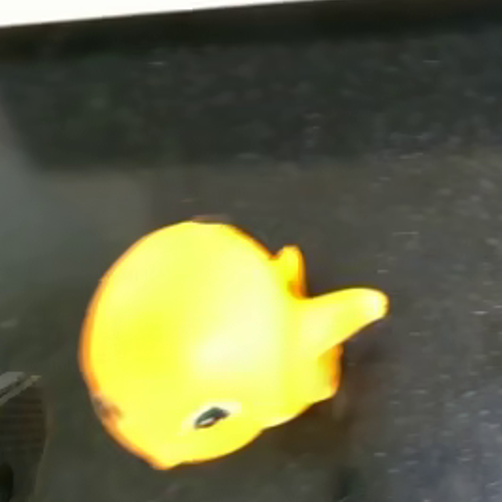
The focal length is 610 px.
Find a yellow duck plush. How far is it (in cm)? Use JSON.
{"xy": [210, 351], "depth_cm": 17.8}
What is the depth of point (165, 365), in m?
0.176
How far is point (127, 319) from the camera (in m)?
0.182
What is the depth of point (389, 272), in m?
0.298
